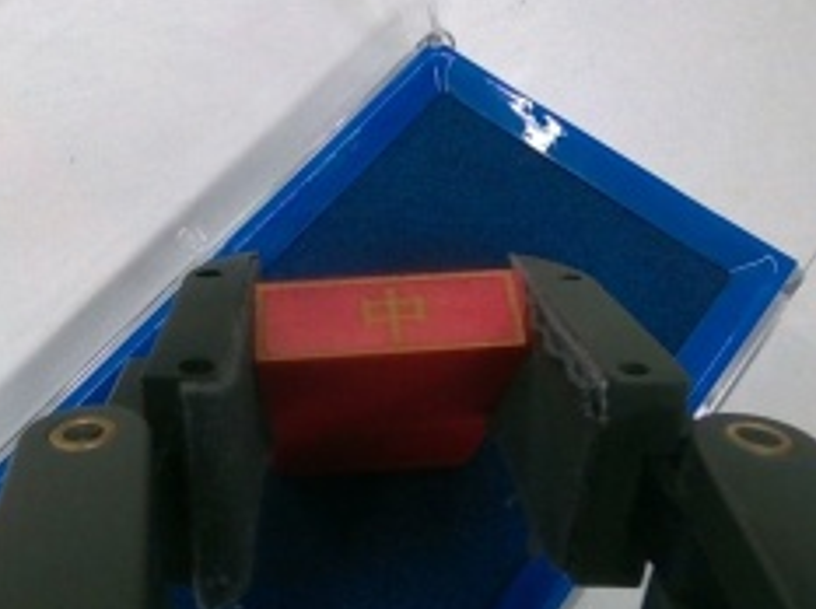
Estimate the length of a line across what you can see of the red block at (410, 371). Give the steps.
Real size ≈ 3.0 cm
Endpoints: (261, 379), (516, 366)
Apparent size = √((516 − 261)² + (379 − 366)²) = 255 px
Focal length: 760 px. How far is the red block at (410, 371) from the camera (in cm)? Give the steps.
Depth = focal length × real size / apparent size = 760 × 3.0 / 255 = 8.9 cm
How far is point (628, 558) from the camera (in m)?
0.084
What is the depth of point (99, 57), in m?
0.173
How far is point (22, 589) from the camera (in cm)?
5.6
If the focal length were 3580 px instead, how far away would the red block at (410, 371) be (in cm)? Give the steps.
Depth = focal length × real size / apparent size = 3580 × 3.0 / 255 = 42.1 cm
